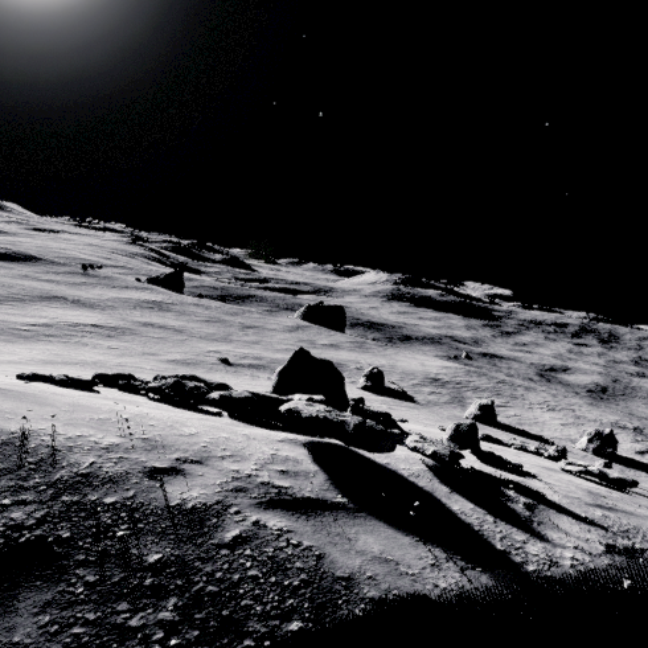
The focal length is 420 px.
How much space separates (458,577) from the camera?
3.39 metres

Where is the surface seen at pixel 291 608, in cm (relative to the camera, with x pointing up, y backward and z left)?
(-190, -275, 22)

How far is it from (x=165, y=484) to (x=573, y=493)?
289 inches

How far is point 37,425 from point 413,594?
388 centimetres

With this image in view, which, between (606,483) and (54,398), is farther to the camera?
(606,483)

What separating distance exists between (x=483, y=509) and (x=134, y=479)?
4.03 metres

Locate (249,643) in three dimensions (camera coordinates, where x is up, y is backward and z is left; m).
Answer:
(-1.94, -2.49, 0.46)

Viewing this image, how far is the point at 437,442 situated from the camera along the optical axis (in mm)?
7011

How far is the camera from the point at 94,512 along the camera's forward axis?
2.97m

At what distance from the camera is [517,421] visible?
1593 inches

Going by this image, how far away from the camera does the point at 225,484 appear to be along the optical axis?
398cm

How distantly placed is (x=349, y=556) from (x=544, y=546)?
2.53m

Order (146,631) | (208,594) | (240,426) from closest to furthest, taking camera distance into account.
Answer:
(146,631) → (208,594) → (240,426)

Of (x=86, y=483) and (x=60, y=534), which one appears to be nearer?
(x=60, y=534)

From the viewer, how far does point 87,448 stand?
157 inches

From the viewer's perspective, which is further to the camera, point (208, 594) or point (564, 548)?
point (564, 548)

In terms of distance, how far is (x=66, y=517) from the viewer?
3.12 m

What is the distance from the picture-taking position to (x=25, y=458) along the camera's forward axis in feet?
12.0

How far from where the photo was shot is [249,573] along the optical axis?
9.68 ft

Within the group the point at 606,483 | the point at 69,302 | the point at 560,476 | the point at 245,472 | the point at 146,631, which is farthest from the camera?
the point at 69,302

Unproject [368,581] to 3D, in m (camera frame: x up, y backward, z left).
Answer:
(-1.91, -3.06, -0.32)

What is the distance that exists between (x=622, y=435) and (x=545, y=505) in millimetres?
45381

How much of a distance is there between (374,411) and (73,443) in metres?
17.8
